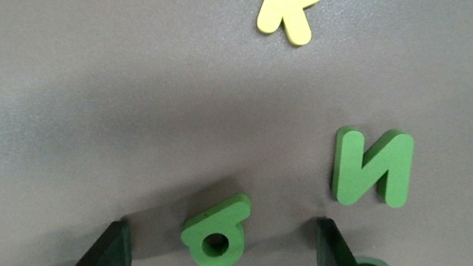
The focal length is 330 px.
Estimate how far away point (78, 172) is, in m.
0.14
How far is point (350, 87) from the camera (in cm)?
13.8
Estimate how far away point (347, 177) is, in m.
0.14
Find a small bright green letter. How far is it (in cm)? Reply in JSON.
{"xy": [385, 165], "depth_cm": 13.4}
